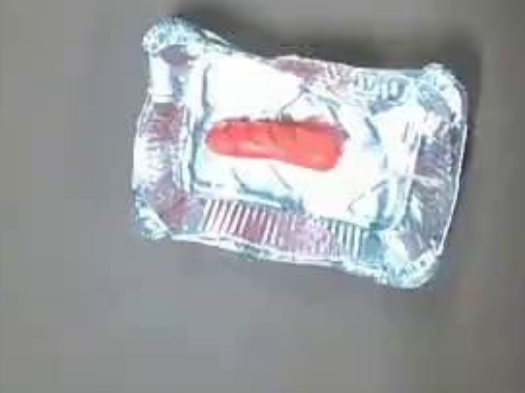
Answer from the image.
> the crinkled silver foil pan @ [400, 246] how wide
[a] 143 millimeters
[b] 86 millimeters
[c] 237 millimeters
a
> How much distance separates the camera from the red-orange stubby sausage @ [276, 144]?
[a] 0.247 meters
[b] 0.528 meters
b
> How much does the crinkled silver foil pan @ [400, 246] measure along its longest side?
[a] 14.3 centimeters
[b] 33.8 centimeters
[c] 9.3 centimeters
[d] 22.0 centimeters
d
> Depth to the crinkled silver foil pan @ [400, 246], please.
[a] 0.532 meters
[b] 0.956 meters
a
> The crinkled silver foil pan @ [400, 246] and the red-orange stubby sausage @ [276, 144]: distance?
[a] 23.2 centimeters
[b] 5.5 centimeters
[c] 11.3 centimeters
c
